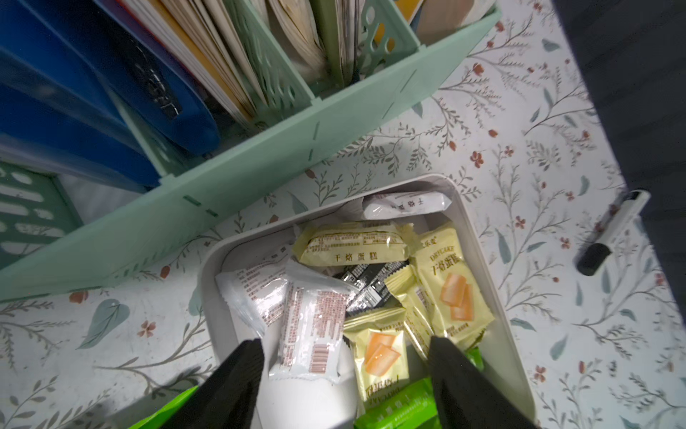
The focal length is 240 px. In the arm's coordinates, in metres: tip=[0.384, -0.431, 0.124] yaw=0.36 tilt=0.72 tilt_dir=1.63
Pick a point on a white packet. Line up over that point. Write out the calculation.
White packet: pixel (311, 334)
Where the gripper would land: (314, 315)
Gap right in the picture ≈ 0.000 m
Gap up in the picture ≈ -0.013 m
Picture right, in the arm's axes = (cos(yaw), sin(yaw)) = (cos(0.36), sin(0.36)) = (0.936, 0.352)
Picture up, in the arm's axes = (-sin(yaw), cos(yaw)) = (-0.352, 0.936)
Move = gap right × picture right + gap up × picture up = 0.000 × (0.936, 0.352) + (-0.013) × (-0.352, 0.936) = (0.005, -0.012) m
Target = tip + move = (0.384, -0.431) + (0.005, -0.012) = (0.389, -0.443) m
Distance to move = √(0.005² + (-0.012)²) = 0.013 m
Lined up before moving (within 0.02 m)? 0.013 < 0.02, so yes
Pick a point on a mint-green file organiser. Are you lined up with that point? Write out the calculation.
Mint-green file organiser: pixel (259, 159)
Where the gripper would land: (314, 315)
Gap right in the picture ≈ -0.038 m
Gap up in the picture ≈ 0.086 m
Picture right, in the arm's axes = (cos(yaw), sin(yaw)) = (cos(0.36), sin(0.36)) = (0.936, 0.352)
Picture up, in the arm's axes = (-sin(yaw), cos(yaw)) = (-0.352, 0.936)
Move = gap right × picture right + gap up × picture up = -0.038 × (0.936, 0.352) + 0.086 × (-0.352, 0.936) = (-0.066, 0.067) m
Target = tip + move = (0.384, -0.431) + (-0.066, 0.067) = (0.318, -0.364) m
Distance to move = √((-0.066)² + 0.067²) = 0.094 m
Lined up (within 0.02 m)? 0.094 ≥ 0.02, so no
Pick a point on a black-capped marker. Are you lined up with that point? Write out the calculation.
Black-capped marker: pixel (612, 233)
Where the gripper would land: (314, 315)
Gap right in the picture ≈ 0.338 m
Gap up in the picture ≈ 0.066 m
Picture right, in the arm's axes = (cos(yaw), sin(yaw)) = (cos(0.36), sin(0.36)) = (0.936, 0.352)
Picture up, in the arm's axes = (-sin(yaw), cos(yaw)) = (-0.352, 0.936)
Move = gap right × picture right + gap up × picture up = 0.338 × (0.936, 0.352) + 0.066 × (-0.352, 0.936) = (0.293, 0.181) m
Target = tip + move = (0.384, -0.431) + (0.293, 0.181) = (0.677, -0.250) m
Distance to move = √(0.293² + 0.181²) = 0.344 m
Lined up (within 0.02 m)? 0.344 ≥ 0.02, so no
